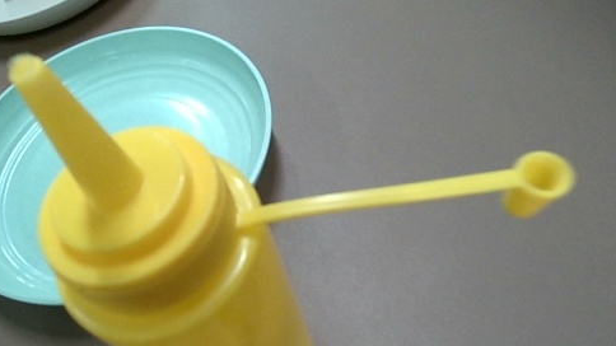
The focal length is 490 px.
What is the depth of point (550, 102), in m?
0.265
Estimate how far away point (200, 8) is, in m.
0.372
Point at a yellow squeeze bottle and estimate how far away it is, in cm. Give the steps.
Position in the image: (178, 288)
Opposite edges: (98, 336), (216, 159)
Size in pixels = sqrt((216 - 98)^2 + (336 - 159)^2) = 213 px
Actual size: about 4.2 cm
Distance from the camera = focal length * actual size / size in pixels = 490 * 4.2 / 213 = 9.7 cm
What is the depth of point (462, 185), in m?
0.093
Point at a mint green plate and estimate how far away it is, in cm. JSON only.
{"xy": [178, 78], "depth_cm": 32.3}
